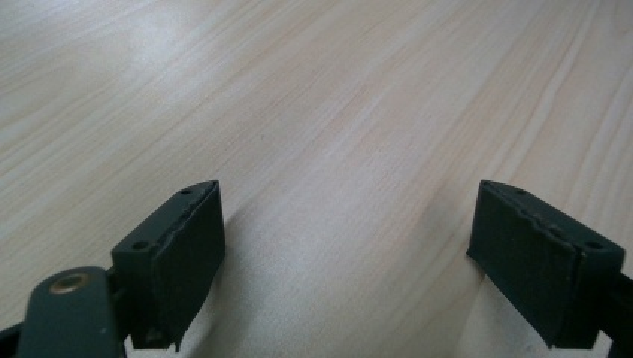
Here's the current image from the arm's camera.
Camera-wise, the spot at pixel (57, 54) or the spot at pixel (491, 263), which is closer? Reply in plain English. Answer: the spot at pixel (491, 263)
Report the depth value at the spot at pixel (39, 75). Reply in plain English. Answer: I'd estimate 5.6 inches.
What's the z-distance of the spot at pixel (406, 76) from the camera? Reply in plain English. Answer: Approximately 5.7 inches.
Tell me how far into the scene the spot at pixel (247, 142) sits, measured from the camera. Reply in plain English. Answer: That's 5.0 inches.
